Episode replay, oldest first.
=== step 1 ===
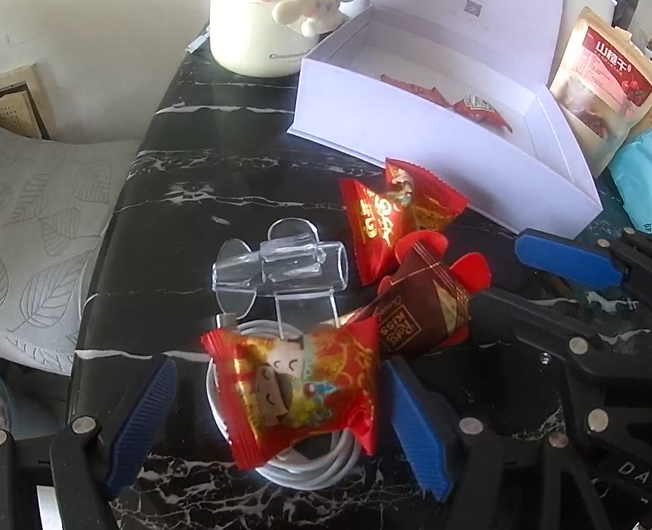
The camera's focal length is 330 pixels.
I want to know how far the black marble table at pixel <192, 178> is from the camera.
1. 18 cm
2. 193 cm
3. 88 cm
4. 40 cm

1

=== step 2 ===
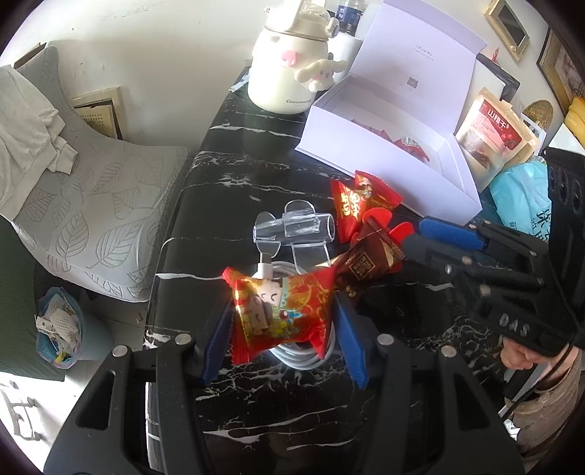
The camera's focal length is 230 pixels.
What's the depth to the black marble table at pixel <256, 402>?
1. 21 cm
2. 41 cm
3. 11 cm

3

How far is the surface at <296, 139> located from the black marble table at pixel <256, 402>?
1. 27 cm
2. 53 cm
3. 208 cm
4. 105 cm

1

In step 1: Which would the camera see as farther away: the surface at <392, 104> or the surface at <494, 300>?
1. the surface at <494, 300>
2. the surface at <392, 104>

2

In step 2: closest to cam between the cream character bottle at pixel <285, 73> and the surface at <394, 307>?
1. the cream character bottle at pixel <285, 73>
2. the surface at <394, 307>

2

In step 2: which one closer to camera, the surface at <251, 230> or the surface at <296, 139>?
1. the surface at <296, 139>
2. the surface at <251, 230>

2

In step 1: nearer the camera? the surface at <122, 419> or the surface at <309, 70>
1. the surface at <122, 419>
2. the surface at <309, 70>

1

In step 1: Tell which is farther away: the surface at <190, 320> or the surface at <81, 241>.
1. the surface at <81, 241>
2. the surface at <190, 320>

1

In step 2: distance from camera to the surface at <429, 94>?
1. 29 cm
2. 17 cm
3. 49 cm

1

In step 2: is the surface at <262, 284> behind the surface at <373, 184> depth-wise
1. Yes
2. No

2

